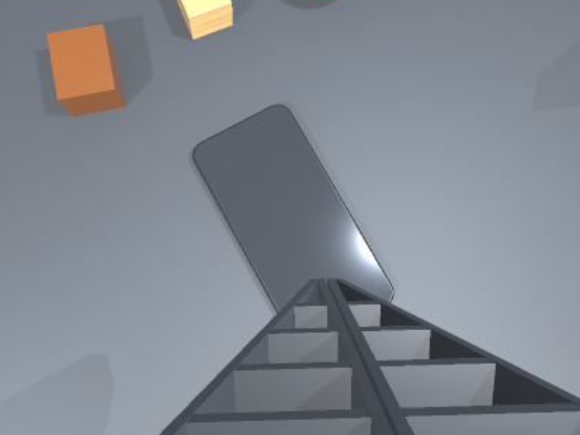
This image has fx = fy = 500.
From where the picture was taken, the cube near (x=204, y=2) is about 32.0 centimeters away.
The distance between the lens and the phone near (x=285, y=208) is 32.7 centimeters.
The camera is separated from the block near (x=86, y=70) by 30.6 centimeters.
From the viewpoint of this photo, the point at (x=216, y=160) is 32.8 centimeters away.
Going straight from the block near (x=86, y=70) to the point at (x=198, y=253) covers 13.4 centimeters.
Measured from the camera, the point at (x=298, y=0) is 35.8 centimeters away.
